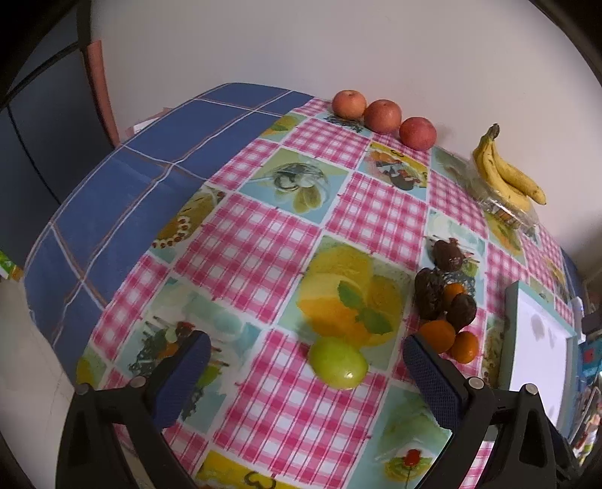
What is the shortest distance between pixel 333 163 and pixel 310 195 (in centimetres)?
8.1

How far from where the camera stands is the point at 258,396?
171 mm

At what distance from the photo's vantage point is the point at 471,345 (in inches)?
7.18

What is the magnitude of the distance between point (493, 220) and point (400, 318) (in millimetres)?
302

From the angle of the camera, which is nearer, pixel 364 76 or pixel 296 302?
pixel 296 302

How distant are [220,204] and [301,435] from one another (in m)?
0.262

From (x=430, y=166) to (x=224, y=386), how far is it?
1.551 ft

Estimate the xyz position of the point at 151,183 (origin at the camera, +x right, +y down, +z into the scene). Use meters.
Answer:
(-0.225, -0.119, 0.270)

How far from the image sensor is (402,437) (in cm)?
15.9

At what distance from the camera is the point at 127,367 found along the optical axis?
158 millimetres

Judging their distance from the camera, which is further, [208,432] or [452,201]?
[452,201]

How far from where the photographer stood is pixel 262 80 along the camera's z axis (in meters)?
0.467

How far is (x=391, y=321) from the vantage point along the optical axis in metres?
0.218

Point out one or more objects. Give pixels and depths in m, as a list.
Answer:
- small green fruit (337, 362): 0.163 m
- checked cloth (263, 245): 0.243 m

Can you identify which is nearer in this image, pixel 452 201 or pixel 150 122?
pixel 452 201

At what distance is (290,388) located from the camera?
0.179 meters

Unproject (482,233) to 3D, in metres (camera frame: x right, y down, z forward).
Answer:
(0.290, -0.051, 0.293)

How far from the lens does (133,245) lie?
221mm
